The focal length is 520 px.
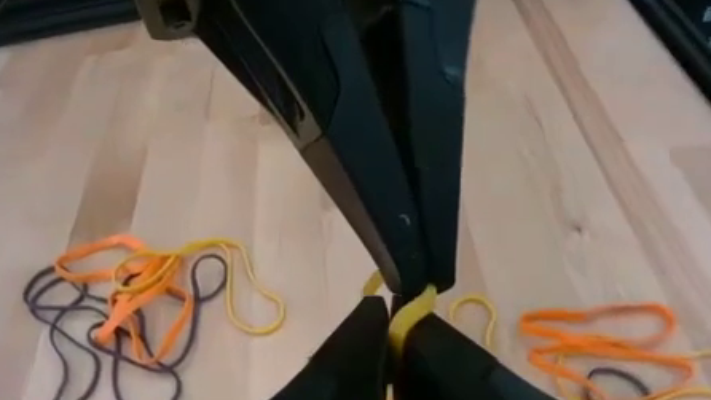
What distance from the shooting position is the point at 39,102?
492 mm

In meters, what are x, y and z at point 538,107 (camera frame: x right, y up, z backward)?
(0.136, 0.069, -0.394)

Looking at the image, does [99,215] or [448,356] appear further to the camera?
[99,215]

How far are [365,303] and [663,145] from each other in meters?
0.333

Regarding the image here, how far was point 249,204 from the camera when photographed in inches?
14.60

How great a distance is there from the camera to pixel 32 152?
44.4 centimetres

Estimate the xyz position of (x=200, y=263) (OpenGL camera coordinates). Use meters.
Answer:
(-0.104, -0.043, -0.341)

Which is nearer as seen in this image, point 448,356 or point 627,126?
point 448,356

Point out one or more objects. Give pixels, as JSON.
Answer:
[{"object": "yellow band", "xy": [410, 308]}]

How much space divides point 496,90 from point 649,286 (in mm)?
192

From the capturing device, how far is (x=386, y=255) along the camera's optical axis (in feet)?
0.317

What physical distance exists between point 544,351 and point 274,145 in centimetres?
24.5

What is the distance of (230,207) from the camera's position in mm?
371

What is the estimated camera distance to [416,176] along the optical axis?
0.094m

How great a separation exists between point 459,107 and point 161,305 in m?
0.282

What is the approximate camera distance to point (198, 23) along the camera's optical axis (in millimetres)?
111

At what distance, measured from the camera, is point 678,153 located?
34.7 centimetres

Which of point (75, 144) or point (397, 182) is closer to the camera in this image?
point (397, 182)
